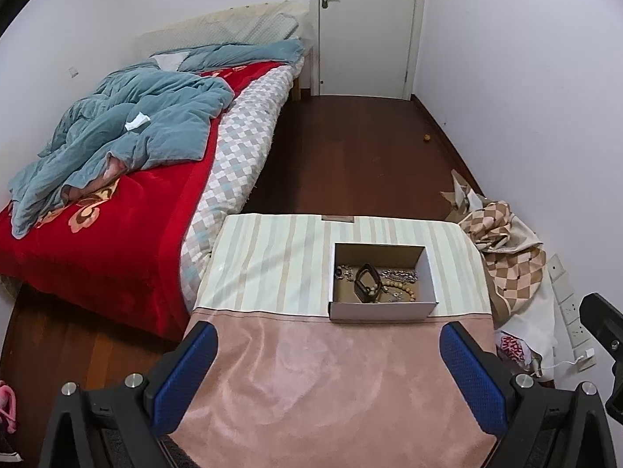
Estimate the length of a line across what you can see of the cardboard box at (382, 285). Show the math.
Physical size ≈ 13.8 cm
Opposite edges: (382, 321), (383, 244)
Size in the image = √((383 - 382)² + (321 - 244)²) = 77 px
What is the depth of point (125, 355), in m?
0.766
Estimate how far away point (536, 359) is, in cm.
60.5
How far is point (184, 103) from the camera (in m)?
0.751
